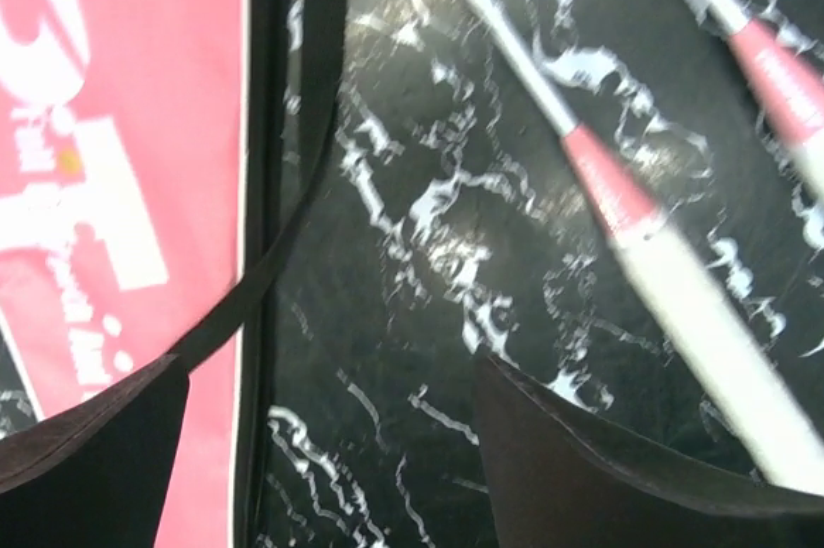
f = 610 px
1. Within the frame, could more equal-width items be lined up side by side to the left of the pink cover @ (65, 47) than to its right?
no
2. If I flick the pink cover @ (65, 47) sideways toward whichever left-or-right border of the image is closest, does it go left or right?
left
